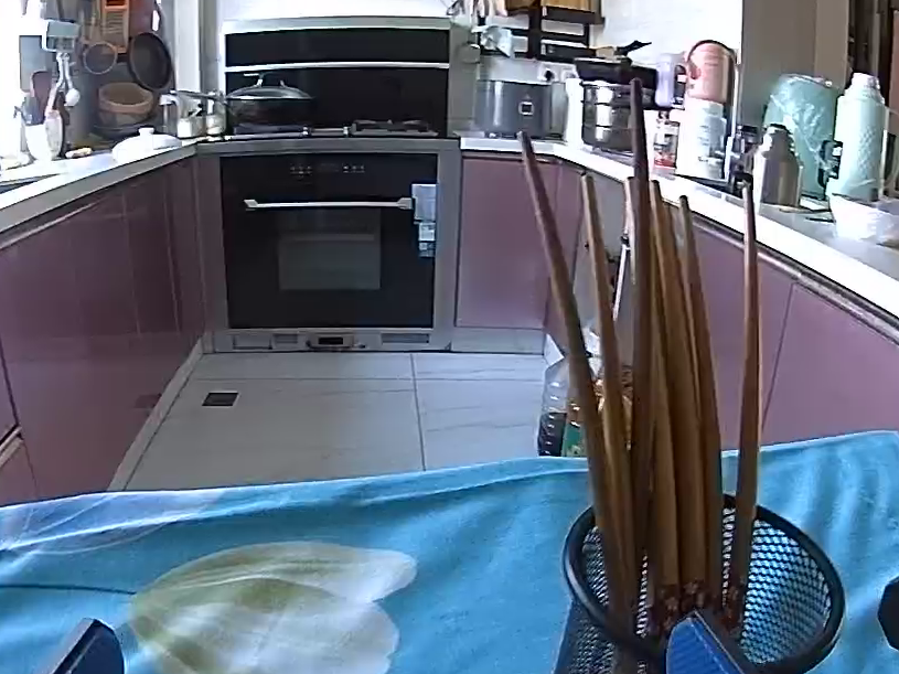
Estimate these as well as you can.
breadth of the oven near <333, 237> - 0.8 metres.
the oven near <333, 237> distance to camera - 2.3 metres.
